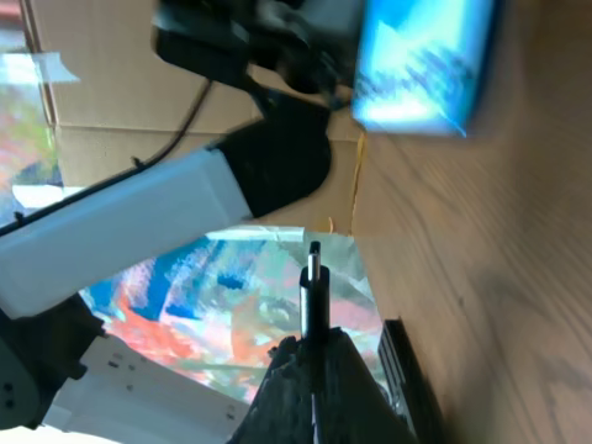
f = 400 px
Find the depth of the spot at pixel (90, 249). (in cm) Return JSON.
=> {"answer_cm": 24.7}
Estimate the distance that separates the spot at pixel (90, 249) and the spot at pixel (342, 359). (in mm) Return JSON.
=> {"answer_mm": 216}
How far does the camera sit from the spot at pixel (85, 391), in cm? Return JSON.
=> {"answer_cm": 29.4}
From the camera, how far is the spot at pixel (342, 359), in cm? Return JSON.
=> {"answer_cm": 7.8}
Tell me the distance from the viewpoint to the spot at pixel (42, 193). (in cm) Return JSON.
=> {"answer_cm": 83.0}
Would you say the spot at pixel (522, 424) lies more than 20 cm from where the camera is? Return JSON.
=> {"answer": true}
